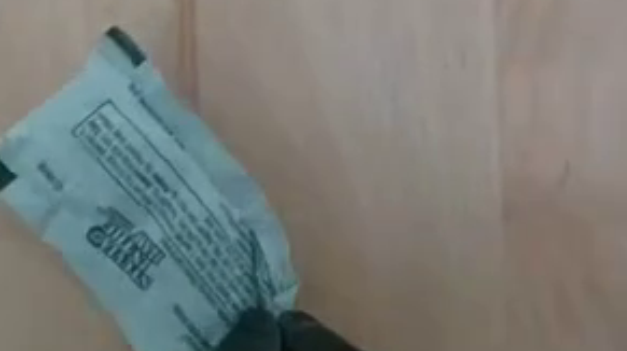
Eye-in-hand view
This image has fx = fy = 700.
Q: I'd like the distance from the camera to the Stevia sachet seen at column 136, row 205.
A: 11.1 centimeters
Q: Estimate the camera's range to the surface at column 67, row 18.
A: 11.6 centimeters
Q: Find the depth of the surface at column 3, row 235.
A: 11.5 centimeters
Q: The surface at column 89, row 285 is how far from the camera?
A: 11.1 centimeters
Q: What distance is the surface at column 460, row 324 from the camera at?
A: 12.0 centimeters
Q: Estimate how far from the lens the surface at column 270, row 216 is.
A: 11.4 centimeters
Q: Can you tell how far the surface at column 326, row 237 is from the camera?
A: 11.9 centimeters
